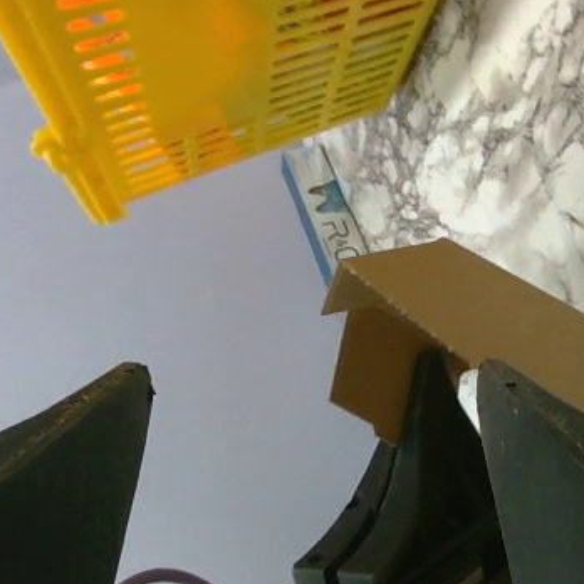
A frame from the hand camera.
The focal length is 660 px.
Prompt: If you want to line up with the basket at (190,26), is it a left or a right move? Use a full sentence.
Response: From the hand's current position, the basket at (190,26) is to the left.

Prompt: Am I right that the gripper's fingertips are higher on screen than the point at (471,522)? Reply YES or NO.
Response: YES.

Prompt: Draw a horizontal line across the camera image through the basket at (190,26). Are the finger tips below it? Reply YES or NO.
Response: YES.

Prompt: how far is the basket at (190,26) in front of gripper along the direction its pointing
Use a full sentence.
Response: For the fingertips to be even with the basket at (190,26), the arm must advance 214 mm.

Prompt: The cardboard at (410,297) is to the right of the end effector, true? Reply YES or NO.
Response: YES

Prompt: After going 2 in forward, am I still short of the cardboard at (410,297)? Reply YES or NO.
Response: YES

